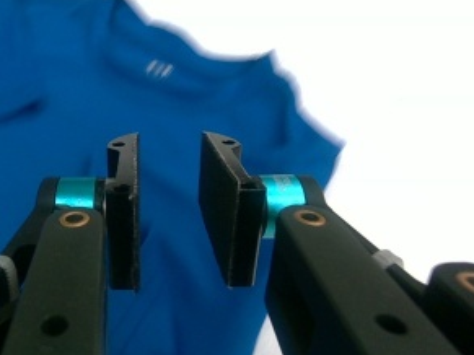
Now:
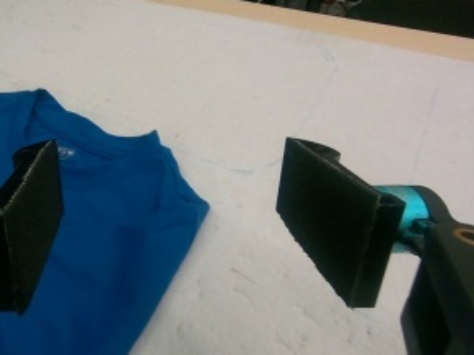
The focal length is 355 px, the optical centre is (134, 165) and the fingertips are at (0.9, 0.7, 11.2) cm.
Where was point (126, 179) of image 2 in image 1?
[237, 107]
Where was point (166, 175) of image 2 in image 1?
[290, 106]
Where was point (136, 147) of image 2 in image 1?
[245, 73]
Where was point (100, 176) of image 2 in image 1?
[204, 101]
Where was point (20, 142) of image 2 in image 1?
[103, 54]
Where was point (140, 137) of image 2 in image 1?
[249, 62]
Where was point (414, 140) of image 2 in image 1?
out of view
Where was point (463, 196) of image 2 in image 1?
out of view
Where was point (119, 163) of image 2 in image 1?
[227, 88]
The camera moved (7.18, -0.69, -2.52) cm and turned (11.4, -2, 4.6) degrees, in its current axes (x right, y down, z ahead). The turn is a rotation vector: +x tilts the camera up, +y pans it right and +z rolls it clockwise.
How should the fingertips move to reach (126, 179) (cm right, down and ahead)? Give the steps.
Match in image 1: (237, 107)
Lens distortion: small
Without the rotation = (237, 107) rotated by (-11.4, 2, -4.6) degrees = (247, 169)
Shift in x = 247 − 126 = 121 px
Pixels from centre = 247 − 134 = 113 px
Depth = (focal length × move right − pixels from centre × move ahead) / shift = (355 × 7.18 − 113 × (-2.52)) / 121 = (2548.9 − (-284.76)) / 121 = 2833.66 / 121 = 23.4 cm
Right of the camera = (x − centre x) × depth / focal length = (126 − 134) × 23.4 / 355 = -0.5 cm
Down from the camera = (y − centre y) × depth / focal length = (179 − 165) × 23.4 / 355 = 0.9 cm
Offset = (right, down, depth) − fingertips = (-0.5, 0.9, 23.4) − (0.9, 0.7, 11.2) = (-1.4, 0.2, 12.2) cm
Is that point where the fingertips would close? no
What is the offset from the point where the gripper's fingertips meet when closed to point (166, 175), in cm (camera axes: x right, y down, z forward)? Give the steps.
Match in image 1: (290, 106)
Lens distortion: small
Without the rotation = (290, 106) rotated by (-11.4, 2, -4.6) degrees = (300, 164)
Shift in x = 300 − 166 = 134 px
Pixels from centre = 300 − 134 = 166 px
Depth = (focal length × move right − pixels from centre × move ahead) / shift = (355 × 7.18 − 166 × (-2.52)) / 134 = (2548.9 − (-418.32)) / 134 = 2967.22 / 134 = 22.1 cm
Right of the camera = (x − centre x) × depth / focal length = (166 − 134) × 22.1 / 355 = 2.0 cm
Down from the camera = (y − centre y) × depth / focal length = (175 − 165) × 22.1 / 355 = 0.6 cm
Offset = (right, down, depth) − fingertips = (2.0, 0.6, 22.1) − (0.9, 0.7, 11.2) = (1.1, -0.1, 10.9) cm
Is that point where the fingertips would close? no
